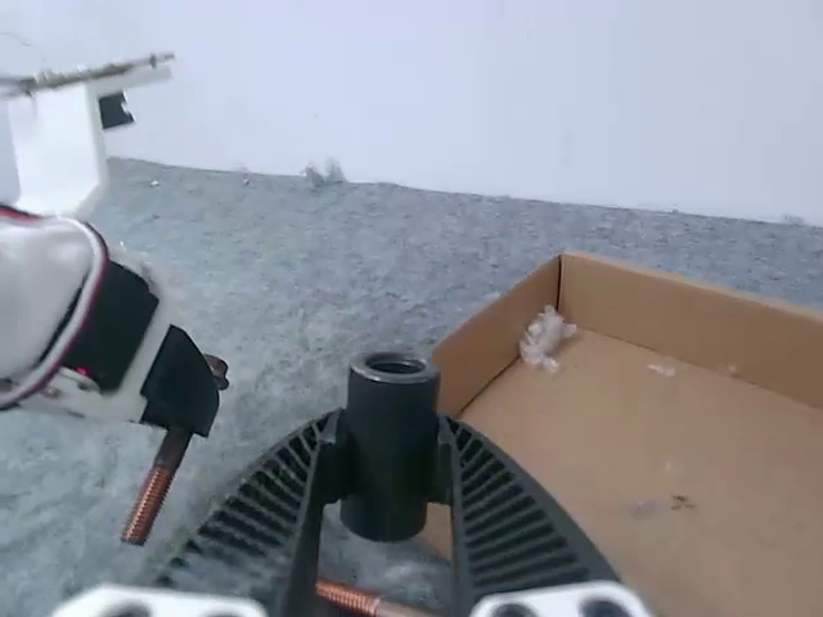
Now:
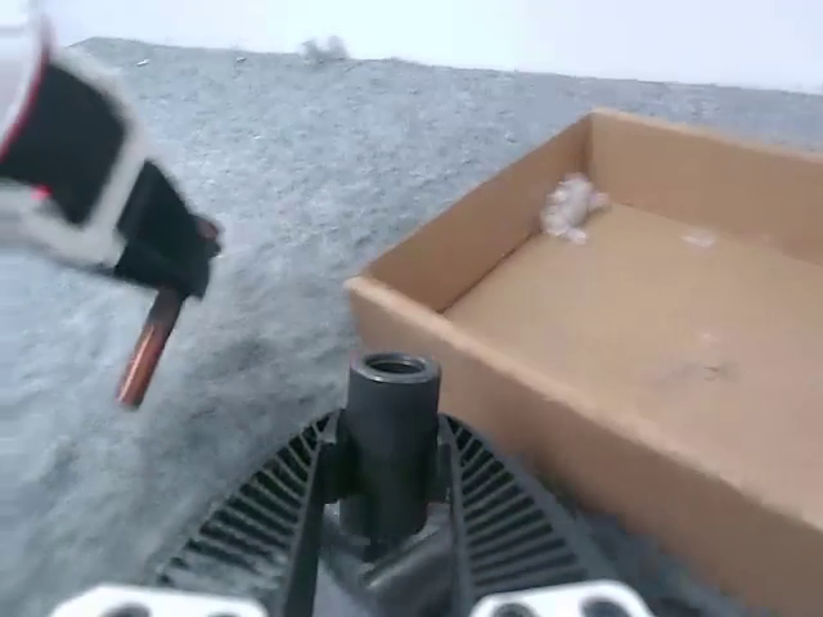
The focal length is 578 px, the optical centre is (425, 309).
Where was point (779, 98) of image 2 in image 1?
[737, 225]
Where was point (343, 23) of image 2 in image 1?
[342, 153]
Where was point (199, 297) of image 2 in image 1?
[205, 435]
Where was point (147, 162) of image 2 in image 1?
[172, 325]
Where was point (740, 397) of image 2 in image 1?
[703, 529]
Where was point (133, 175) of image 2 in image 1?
[160, 340]
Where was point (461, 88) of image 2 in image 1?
[448, 212]
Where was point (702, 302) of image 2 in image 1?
[668, 432]
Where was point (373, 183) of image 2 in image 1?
[367, 307]
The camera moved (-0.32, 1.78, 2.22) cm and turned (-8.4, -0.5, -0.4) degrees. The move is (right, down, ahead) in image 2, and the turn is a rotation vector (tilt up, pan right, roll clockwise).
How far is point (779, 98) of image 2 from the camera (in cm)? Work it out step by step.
Same point in image 1: (737, 225)
Lens distortion: small
With the camera's turn undone = (737, 225) rotated by (8.4, 0.5, 0.4) degrees = (755, 138)
Shift in y = 138 - 98 = 40 px
Pixels from centre = 138 - 309 = -171 px
Depth = (focal length * move down - pixels from centre * move ahead) / shift = (578 * 1.78 - (-171) * 2.22) / 40 = (1028.84 - (-379.62)) / 40 = 1408.46 / 40 = 35.2 cm
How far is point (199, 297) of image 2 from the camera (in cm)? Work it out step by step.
Same point in image 1: (205, 435)
Lens distortion: small
With the camera's turn undone = (205, 435) rotated by (8.4, 0.5, 0.4) degrees = (215, 347)
Shift in y = 347 - 297 = 50 px
Pixels from centre = 347 - 309 = 38 px
Depth = (focal length * move down - pixels from centre * move ahead) / shift = (578 * 1.78 - 38 * 2.22) / 50 = (1028.84 - 84.36) / 50 = 944.48 / 50 = 18.9 cm
